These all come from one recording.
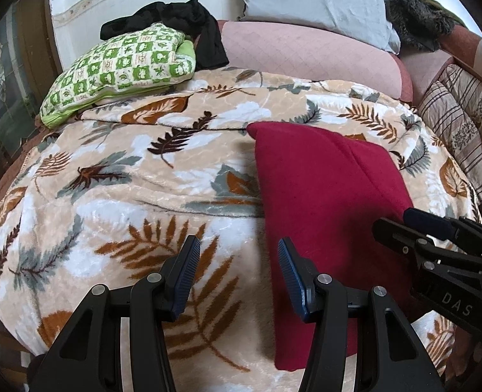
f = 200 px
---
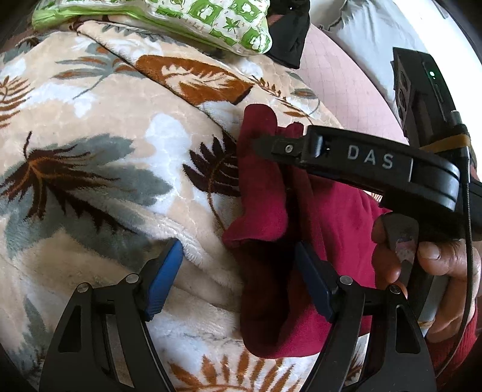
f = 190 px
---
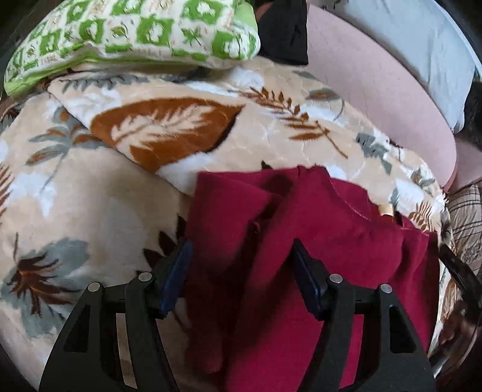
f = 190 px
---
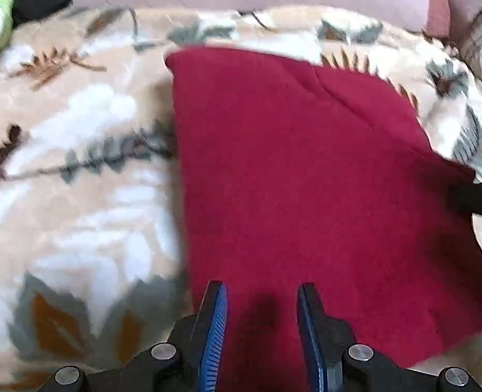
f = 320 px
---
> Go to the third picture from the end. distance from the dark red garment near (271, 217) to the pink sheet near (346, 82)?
0.45 metres
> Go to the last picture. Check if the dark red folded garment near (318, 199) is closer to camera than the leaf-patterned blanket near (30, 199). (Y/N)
Y
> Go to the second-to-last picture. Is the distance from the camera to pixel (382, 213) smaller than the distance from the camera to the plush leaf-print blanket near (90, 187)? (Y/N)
N
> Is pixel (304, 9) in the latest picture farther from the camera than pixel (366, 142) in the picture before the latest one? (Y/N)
Y
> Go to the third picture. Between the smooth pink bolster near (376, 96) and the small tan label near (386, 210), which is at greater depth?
The smooth pink bolster
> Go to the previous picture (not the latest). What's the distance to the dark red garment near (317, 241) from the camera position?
0.12 metres
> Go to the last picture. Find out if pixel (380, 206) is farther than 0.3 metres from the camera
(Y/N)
N
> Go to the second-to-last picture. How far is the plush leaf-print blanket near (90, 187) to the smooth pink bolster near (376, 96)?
0.46 metres
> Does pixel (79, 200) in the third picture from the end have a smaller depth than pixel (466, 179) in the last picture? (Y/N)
Y
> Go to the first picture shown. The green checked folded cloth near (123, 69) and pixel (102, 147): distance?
0.21 metres
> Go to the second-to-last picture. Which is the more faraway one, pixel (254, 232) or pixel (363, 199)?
Pixel (363, 199)
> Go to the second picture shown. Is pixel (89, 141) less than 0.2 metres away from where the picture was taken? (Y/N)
Y
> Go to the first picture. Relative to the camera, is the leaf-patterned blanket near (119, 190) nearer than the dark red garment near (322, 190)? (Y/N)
N
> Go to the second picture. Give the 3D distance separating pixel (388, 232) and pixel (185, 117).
0.19 metres
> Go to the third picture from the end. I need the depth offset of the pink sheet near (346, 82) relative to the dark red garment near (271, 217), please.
0.22 metres
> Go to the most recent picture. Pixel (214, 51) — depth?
0.24 metres
